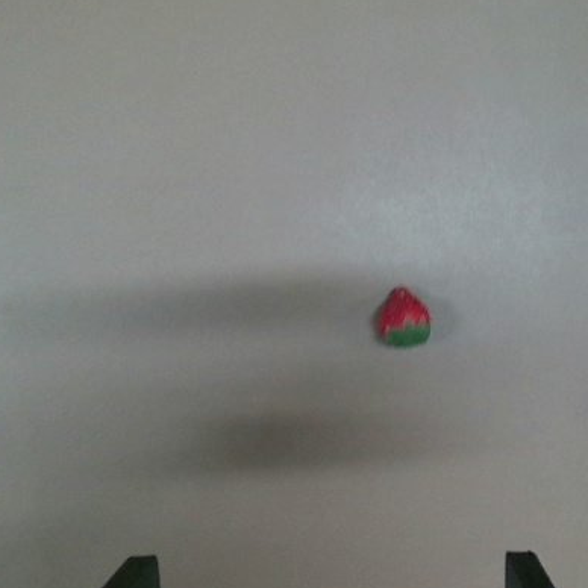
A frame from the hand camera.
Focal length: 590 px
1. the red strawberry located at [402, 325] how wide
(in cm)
Around 3.1 centimeters, I'd say.
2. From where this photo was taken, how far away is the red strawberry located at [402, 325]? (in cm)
Somewhere near 34.5 centimeters.
